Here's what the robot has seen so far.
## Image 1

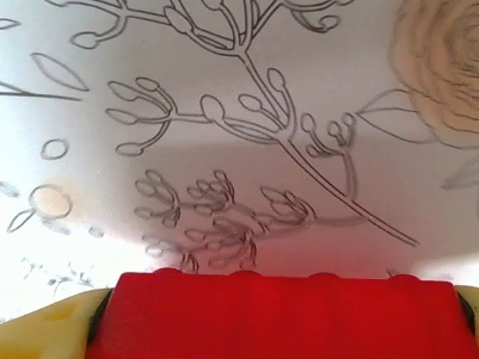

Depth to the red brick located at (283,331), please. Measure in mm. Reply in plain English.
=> I'd say 79 millimetres.
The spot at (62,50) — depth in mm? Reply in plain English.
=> 87 millimetres or so.
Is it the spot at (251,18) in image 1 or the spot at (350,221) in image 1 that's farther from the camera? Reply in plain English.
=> Farther: the spot at (350,221) in image 1
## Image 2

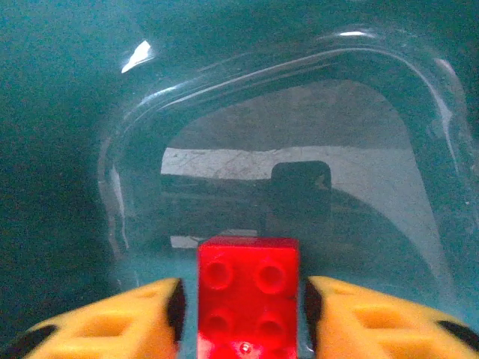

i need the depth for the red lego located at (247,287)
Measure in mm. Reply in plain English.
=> Maybe 85 millimetres.
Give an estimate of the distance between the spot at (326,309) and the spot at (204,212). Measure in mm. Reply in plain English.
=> Just about 56 millimetres.
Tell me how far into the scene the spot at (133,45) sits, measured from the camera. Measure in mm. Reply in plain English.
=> 90 millimetres, roughly.
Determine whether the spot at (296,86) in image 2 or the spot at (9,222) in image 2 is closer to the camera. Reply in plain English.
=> The spot at (9,222) in image 2.
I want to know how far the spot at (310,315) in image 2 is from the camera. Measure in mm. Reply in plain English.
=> That's 95 millimetres.
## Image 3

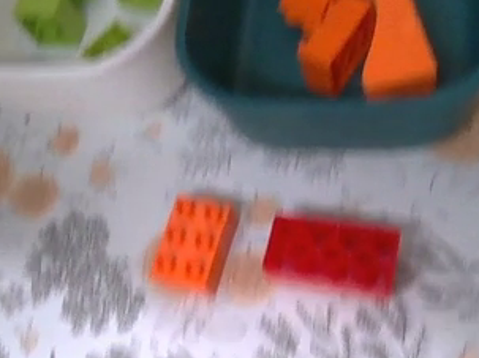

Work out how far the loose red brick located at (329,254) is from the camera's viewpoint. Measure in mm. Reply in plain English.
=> Approximately 299 millimetres.
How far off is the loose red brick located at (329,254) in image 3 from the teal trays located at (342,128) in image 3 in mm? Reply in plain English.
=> It's about 63 millimetres.
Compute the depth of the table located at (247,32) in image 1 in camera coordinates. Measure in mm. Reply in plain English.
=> Depth: 82 millimetres.
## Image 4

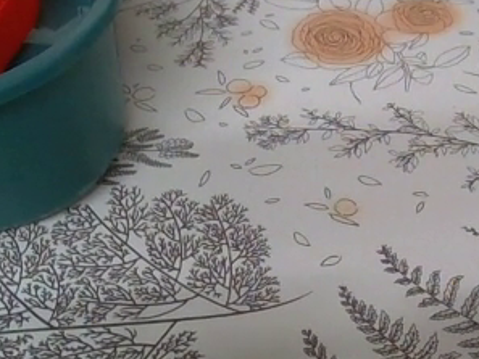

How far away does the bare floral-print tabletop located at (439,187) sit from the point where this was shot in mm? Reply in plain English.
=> That's 209 millimetres.
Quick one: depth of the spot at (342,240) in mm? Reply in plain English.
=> I'd estimate 198 millimetres.
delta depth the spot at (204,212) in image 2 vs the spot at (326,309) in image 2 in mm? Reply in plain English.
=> About 35 millimetres further away.
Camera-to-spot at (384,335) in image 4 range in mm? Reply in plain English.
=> 176 millimetres.
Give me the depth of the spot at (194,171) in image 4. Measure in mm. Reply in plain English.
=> Its depth is about 222 millimetres.
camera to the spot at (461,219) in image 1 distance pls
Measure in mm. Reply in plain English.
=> It's about 97 millimetres away.
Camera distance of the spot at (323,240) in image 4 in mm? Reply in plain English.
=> Around 199 millimetres.
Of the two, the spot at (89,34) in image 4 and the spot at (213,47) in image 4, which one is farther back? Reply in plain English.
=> The spot at (213,47) in image 4 is further.
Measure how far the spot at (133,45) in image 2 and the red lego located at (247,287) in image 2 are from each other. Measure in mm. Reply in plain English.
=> Best guess: 82 millimetres.
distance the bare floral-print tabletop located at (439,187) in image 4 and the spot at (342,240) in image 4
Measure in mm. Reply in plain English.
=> Straight line: 40 millimetres.
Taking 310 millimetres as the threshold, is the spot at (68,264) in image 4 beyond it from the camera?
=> No
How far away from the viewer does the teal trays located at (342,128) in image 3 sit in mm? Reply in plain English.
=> It's roughly 310 millimetres from the lens.
